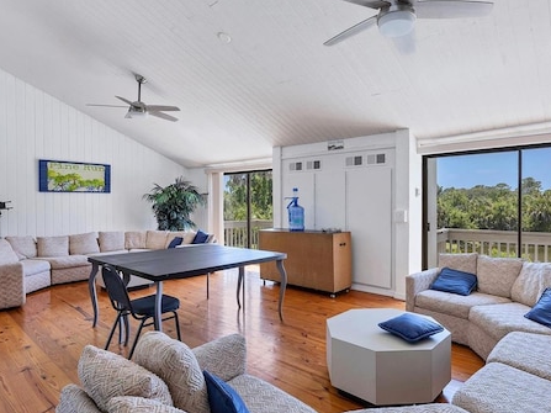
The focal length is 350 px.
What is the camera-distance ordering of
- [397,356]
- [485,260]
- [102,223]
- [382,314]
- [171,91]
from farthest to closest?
[102,223] → [171,91] → [485,260] → [382,314] → [397,356]

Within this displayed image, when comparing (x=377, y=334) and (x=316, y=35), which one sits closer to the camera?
(x=377, y=334)

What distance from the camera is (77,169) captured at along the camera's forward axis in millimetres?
6985

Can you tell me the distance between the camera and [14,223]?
6390mm

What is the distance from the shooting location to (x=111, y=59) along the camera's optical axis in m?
4.61

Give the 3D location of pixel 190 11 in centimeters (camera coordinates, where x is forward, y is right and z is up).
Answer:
(329, -77, 180)

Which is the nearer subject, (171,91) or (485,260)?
(485,260)

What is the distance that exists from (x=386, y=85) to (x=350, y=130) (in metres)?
1.20

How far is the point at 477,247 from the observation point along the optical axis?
439 cm

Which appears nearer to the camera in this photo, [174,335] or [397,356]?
[397,356]

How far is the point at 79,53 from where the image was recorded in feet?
15.6

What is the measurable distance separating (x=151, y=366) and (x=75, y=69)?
17.2 ft

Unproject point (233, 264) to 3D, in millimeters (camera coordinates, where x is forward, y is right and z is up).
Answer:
(3262, -365, -528)

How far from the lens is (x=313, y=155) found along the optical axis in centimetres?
546

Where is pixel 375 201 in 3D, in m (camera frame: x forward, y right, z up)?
(4.77, 1.42, 0.07)

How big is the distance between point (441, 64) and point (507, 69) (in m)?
0.56

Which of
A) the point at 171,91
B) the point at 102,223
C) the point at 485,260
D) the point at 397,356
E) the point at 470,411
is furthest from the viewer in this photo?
the point at 102,223

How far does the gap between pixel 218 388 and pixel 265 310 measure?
3.12 metres

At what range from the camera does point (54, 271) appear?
579 centimetres

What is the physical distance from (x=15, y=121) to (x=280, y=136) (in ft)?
14.8

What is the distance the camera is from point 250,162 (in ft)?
22.5

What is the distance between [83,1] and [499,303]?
4.89m

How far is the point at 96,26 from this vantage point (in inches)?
157
